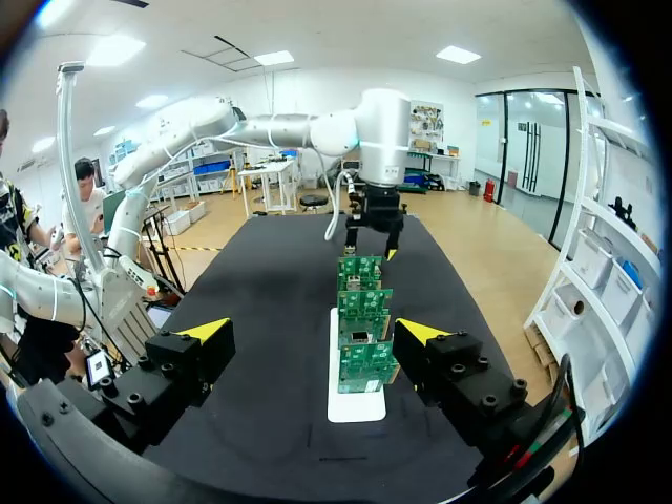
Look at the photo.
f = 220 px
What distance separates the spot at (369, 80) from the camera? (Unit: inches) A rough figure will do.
Somewhere near 135 in.
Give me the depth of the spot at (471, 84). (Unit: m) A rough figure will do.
About 3.09 m.
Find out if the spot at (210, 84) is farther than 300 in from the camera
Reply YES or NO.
NO.
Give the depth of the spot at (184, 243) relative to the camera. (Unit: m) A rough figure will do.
The depth is 2.41 m.
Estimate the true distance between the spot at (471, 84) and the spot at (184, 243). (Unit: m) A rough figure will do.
They're about 6.24 m apart.
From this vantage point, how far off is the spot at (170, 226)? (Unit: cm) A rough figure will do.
Looks like 258 cm.
